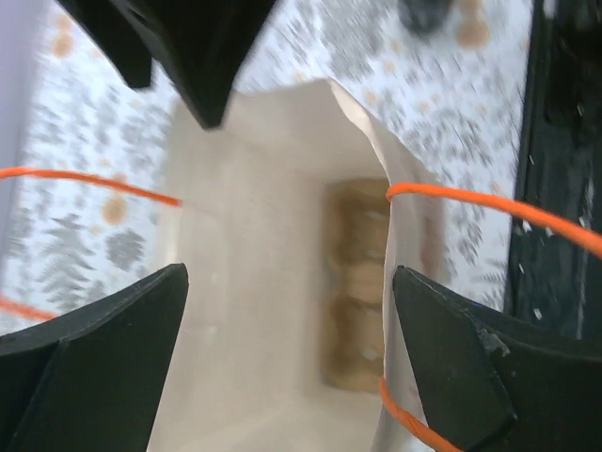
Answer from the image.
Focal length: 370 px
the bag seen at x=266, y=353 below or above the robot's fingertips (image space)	below
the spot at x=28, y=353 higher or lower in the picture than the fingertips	lower
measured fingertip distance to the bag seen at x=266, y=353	7 inches
